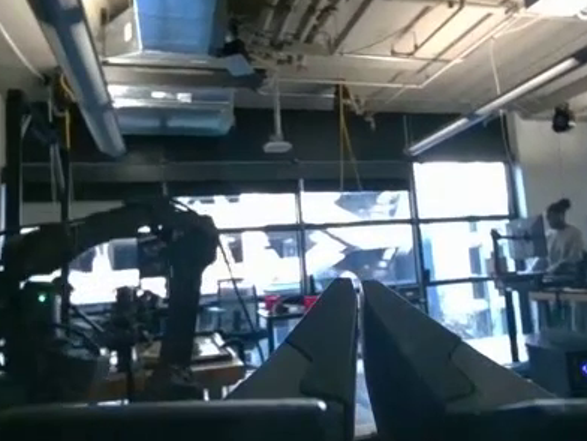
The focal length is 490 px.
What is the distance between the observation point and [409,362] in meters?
0.068

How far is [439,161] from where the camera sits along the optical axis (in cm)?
498.2

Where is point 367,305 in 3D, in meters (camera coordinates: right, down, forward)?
(0.014, 0.016, 0.091)

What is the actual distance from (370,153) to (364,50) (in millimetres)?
1226

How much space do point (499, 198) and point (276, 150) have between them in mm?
2350

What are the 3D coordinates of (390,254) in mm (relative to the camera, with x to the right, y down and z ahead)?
(966, 333, 4827)

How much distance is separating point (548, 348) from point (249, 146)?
3.181 m

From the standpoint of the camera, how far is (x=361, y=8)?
136.53 inches

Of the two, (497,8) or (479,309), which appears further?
(479,309)

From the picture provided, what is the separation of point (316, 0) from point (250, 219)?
2145 millimetres

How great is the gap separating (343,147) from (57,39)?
297.0 centimetres

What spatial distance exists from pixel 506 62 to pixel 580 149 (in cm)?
121.1

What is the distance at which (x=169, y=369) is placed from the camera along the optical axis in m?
0.738

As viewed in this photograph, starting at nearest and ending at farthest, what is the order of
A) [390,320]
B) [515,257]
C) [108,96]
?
[390,320] → [108,96] → [515,257]

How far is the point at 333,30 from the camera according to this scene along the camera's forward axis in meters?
3.758

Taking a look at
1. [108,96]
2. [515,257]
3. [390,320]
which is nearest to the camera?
[390,320]

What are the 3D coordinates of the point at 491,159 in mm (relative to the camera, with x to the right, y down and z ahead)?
(2078, -636, 4981)

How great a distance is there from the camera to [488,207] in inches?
193.78

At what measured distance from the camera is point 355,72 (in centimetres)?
427.3

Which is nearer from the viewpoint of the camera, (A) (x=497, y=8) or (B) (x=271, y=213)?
(A) (x=497, y=8)

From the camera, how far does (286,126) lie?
194.98 inches

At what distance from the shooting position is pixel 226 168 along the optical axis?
4.827m

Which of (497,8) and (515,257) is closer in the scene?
(497,8)
